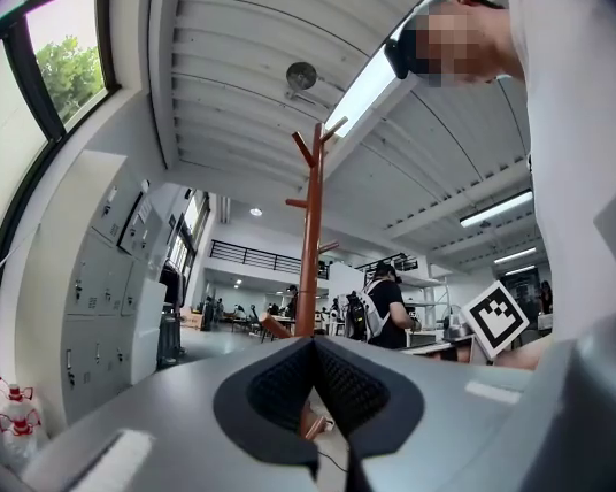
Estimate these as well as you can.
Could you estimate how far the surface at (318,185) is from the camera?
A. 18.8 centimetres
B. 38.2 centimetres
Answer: B
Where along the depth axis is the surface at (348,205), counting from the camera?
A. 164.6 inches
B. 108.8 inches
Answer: B
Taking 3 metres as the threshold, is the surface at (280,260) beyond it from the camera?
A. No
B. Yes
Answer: B
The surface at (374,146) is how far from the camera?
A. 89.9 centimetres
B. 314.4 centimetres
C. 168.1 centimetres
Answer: C
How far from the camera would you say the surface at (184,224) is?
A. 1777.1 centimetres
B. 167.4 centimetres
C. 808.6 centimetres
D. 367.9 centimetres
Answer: D
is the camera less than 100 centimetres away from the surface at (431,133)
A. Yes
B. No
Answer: B
